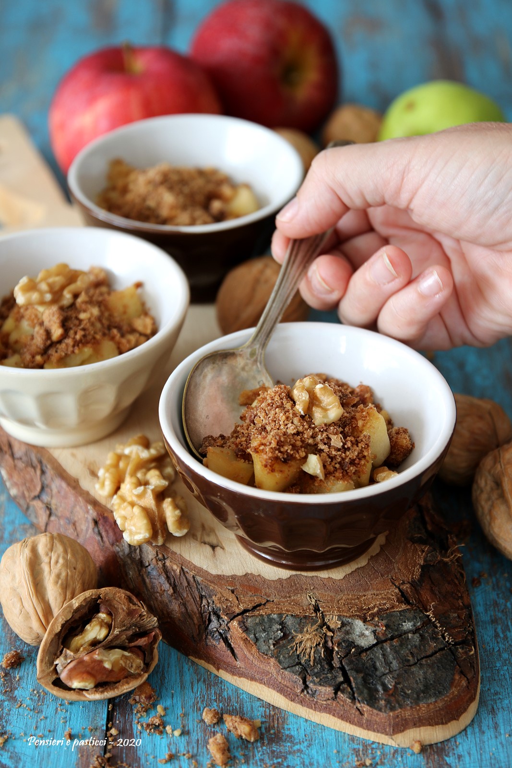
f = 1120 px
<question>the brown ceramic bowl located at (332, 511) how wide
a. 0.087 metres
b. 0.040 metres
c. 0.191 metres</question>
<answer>a</answer>
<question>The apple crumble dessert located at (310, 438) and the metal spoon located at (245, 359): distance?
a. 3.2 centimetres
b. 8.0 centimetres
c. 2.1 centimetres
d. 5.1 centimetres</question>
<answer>d</answer>
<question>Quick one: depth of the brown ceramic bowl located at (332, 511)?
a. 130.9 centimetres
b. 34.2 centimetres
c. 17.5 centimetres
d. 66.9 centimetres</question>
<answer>b</answer>
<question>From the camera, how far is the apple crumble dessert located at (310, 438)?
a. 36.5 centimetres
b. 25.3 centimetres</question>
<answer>a</answer>
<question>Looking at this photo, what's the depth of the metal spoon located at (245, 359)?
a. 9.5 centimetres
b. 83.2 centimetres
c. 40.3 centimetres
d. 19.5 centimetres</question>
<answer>c</answer>
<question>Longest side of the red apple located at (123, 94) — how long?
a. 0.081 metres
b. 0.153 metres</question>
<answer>a</answer>
